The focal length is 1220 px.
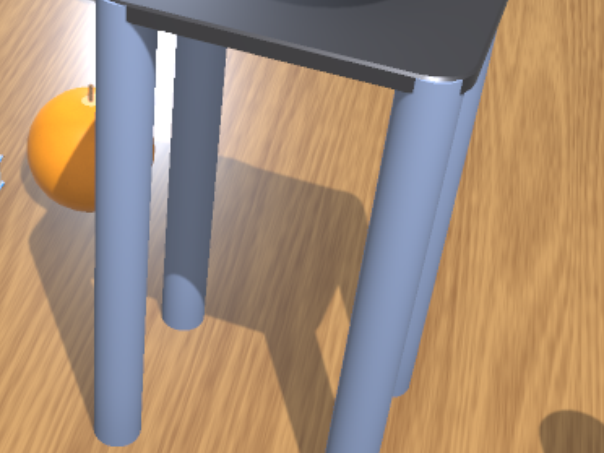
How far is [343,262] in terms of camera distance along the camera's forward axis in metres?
0.683

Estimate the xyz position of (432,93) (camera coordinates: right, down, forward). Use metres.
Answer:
(0.042, -0.043, 0.400)

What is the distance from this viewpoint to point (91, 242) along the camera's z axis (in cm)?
67.1

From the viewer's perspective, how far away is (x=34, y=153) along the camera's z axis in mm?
658

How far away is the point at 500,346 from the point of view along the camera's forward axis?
2.122 ft

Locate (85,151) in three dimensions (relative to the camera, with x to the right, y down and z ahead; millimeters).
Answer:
(-116, -40, 645)

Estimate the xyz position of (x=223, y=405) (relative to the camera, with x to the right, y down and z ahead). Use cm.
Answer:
(-3.8, 8.7, 59.3)

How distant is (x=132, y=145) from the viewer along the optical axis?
1.490ft

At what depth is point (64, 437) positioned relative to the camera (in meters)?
0.565

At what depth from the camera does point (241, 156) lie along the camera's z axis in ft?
2.450

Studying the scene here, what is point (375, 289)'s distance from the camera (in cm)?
45.7

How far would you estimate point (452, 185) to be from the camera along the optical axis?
1.733ft
